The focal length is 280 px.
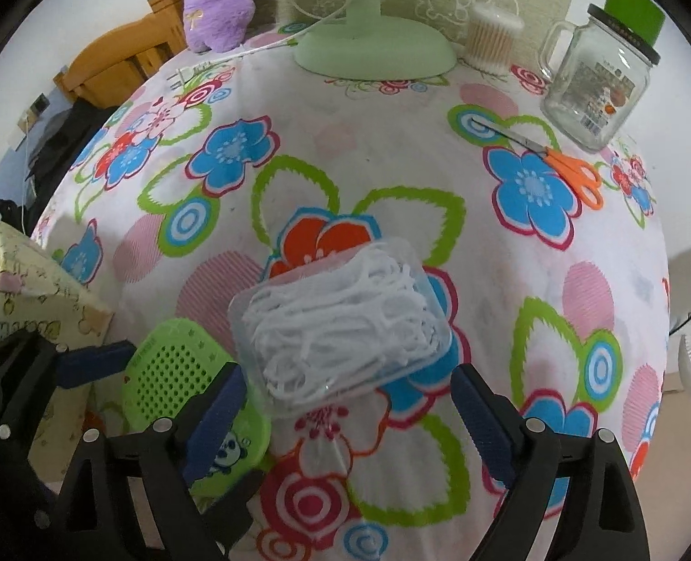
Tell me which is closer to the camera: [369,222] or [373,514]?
[373,514]

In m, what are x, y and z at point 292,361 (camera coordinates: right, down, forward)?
(-0.023, 0.035, 0.116)

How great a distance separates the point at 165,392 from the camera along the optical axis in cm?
11.2

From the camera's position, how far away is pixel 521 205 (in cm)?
15.1

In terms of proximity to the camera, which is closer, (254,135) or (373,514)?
(373,514)

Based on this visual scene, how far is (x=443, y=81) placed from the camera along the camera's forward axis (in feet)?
0.660

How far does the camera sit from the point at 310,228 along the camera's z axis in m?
0.154

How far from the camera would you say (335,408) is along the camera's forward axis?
0.121 m

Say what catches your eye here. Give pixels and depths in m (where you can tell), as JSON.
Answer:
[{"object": "green case", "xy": [176, 379], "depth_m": 0.114}, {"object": "cotton swab tub", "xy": [491, 37]}, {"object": "glass jar", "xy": [596, 82]}]

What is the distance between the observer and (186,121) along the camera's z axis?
0.210 meters

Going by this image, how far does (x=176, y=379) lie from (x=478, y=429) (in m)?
0.134

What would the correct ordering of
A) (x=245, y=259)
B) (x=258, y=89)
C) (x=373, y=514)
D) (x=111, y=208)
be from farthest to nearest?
(x=258, y=89) → (x=111, y=208) → (x=245, y=259) → (x=373, y=514)

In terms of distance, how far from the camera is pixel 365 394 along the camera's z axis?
4.81 inches

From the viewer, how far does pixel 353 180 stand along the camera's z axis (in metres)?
0.164

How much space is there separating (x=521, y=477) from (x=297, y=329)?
99mm

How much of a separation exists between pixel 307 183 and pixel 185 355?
0.395 feet

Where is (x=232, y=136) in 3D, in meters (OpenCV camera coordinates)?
(-0.089, -0.115, 0.190)

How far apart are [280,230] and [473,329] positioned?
0.384 feet
